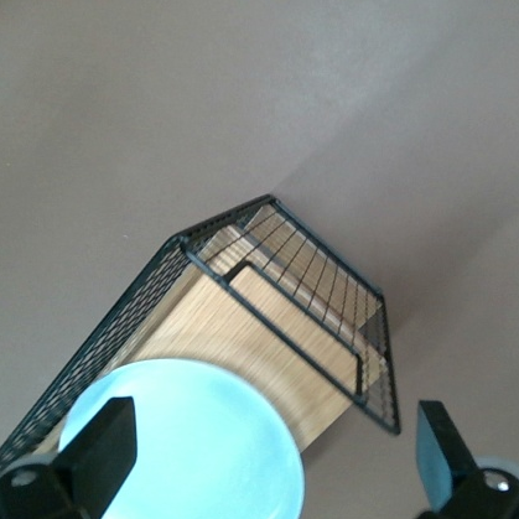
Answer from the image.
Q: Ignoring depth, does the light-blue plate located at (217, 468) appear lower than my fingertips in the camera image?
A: yes
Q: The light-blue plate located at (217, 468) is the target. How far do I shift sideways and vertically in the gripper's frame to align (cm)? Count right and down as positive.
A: -5.9, 13.5
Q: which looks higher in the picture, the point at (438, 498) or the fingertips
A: the fingertips
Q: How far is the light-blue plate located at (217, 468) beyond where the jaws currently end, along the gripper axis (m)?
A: 0.181
